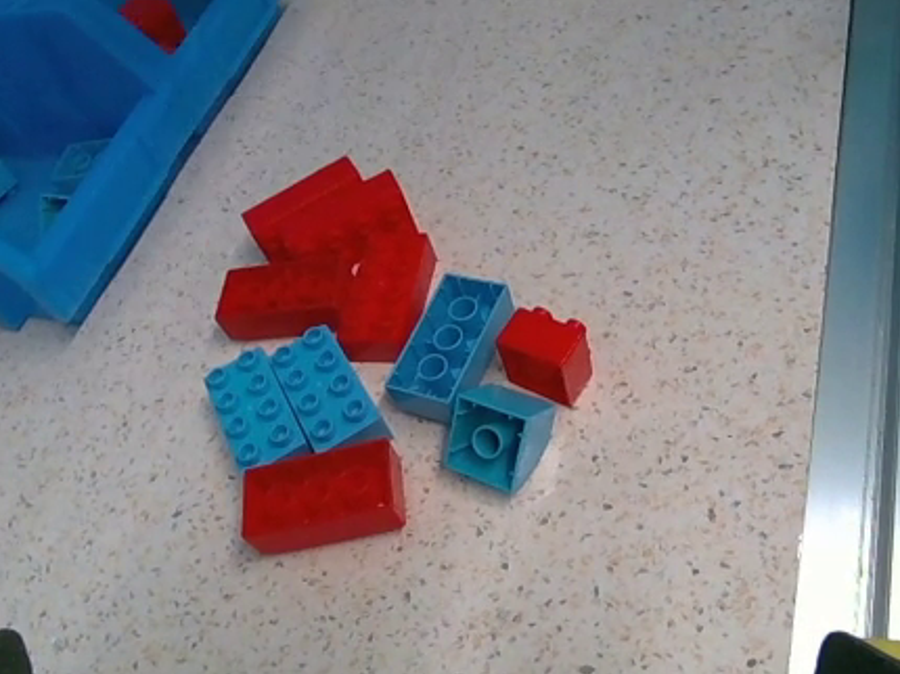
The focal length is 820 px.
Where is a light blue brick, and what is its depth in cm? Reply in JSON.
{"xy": [501, 428], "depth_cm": 31.8}
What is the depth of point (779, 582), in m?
0.280
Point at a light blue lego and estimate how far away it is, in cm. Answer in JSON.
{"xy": [448, 350], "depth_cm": 34.5}
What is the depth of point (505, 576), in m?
0.309
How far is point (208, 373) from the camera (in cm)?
41.1
